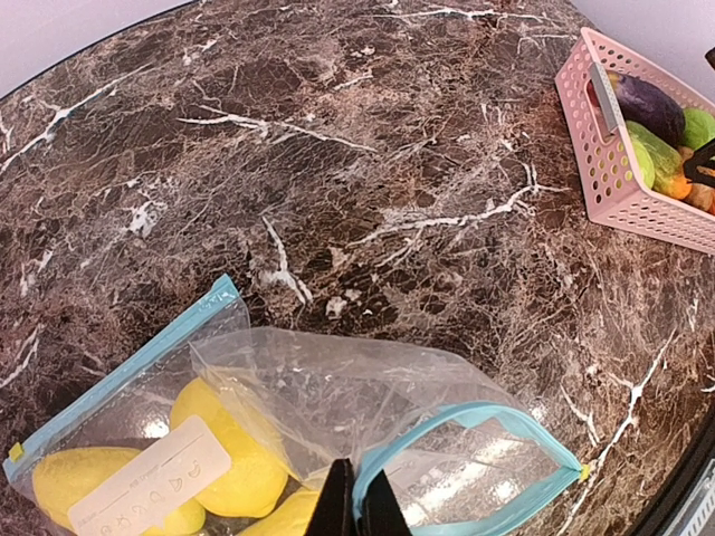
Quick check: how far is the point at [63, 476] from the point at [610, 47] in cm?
61 centimeters
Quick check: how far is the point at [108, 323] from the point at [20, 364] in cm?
9 centimeters
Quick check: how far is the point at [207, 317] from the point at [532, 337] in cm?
24 centimeters
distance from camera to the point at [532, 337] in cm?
27 centimeters
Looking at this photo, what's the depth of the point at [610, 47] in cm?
31 centimeters
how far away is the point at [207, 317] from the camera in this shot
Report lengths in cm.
22 centimeters
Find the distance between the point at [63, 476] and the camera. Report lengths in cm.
16 centimeters
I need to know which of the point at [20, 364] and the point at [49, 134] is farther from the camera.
The point at [49, 134]
